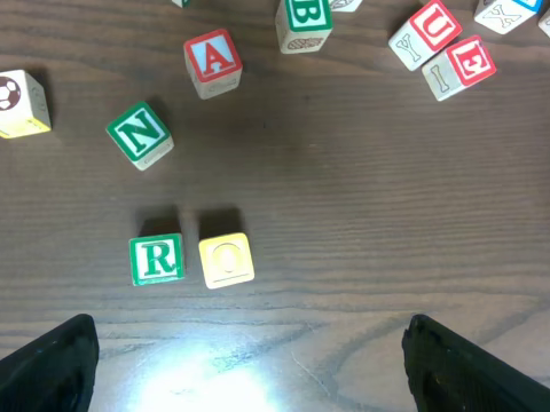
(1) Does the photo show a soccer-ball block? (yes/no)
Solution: yes
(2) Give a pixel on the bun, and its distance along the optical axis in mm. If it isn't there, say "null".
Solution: null
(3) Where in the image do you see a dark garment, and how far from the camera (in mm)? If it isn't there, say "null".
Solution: null
